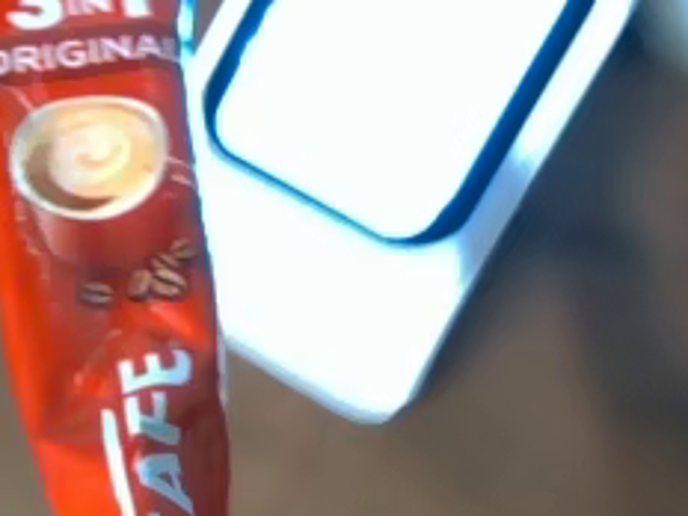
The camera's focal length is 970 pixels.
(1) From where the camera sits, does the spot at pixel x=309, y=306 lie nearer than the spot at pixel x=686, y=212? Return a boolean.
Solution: true
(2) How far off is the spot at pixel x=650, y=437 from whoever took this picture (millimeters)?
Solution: 282
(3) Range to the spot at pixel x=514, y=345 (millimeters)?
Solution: 291
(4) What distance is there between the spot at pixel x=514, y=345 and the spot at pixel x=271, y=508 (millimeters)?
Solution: 85
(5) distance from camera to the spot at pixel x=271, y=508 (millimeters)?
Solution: 270
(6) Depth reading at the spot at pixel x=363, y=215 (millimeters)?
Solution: 234
